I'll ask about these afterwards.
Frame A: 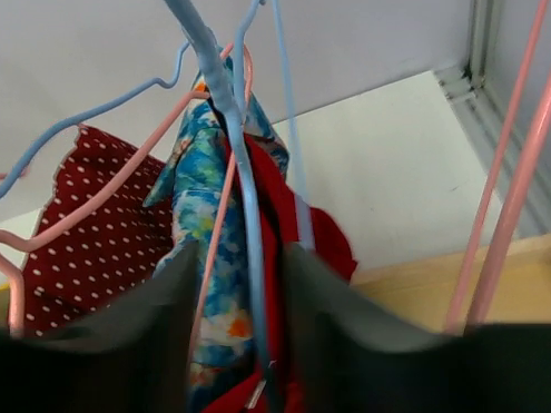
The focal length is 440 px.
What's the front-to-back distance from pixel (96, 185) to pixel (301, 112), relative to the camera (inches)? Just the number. 15.9
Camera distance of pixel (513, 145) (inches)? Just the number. 25.1
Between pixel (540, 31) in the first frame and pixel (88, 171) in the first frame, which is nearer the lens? pixel (88, 171) in the first frame
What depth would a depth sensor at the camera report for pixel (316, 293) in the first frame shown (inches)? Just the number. 3.9
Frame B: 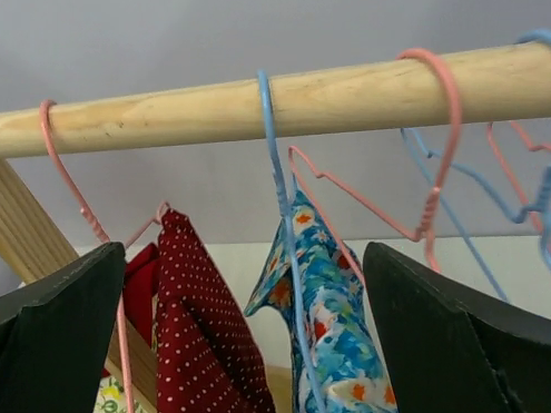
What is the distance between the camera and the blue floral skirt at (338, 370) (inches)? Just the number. 13.3
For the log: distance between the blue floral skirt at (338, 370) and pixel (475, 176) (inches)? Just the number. 19.5
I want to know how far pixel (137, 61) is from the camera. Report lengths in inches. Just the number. 26.4
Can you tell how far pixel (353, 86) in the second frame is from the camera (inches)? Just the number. 7.0
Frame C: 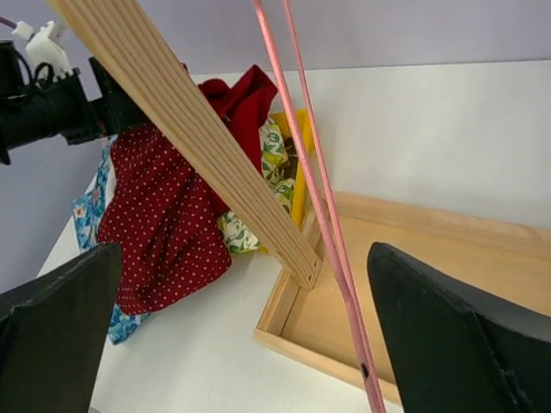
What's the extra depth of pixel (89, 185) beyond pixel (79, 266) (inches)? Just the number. 35.7
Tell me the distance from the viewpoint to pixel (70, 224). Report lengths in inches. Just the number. 36.0
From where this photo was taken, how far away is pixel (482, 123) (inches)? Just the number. 26.1
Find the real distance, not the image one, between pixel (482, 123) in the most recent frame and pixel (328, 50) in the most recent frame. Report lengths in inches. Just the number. 11.8
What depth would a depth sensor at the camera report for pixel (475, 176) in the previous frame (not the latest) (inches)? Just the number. 28.1
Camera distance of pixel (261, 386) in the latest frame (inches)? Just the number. 23.2
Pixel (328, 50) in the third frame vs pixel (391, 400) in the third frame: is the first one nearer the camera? Nope
